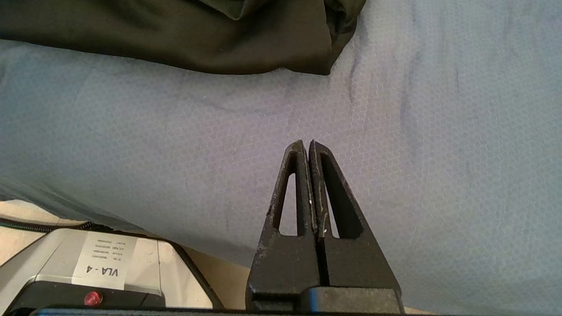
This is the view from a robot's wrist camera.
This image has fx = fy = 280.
Q1. Find the difference in distance from the camera, the surface at (102, 247) versus the surface at (51, 176).
a) 391 mm
b) 819 mm
A1. a) 391 mm

Q2. how far between the surface at (102, 247) and the surface at (423, 44)
a) 1576 mm
b) 833 mm
A2. b) 833 mm

Q3. how far the surface at (62, 16) from the surface at (489, 37)
a) 733 mm
b) 512 mm
c) 1505 mm
d) 1050 mm
A3. b) 512 mm

Q4. How far from the surface at (409, 284) is the surface at (51, 176)?
a) 1495 mm
b) 441 mm
c) 811 mm
A4. b) 441 mm

Q5. What's the camera depth reading for the surface at (423, 44)?
a) 122 mm
b) 352 mm
c) 207 mm
d) 72 mm
A5. b) 352 mm

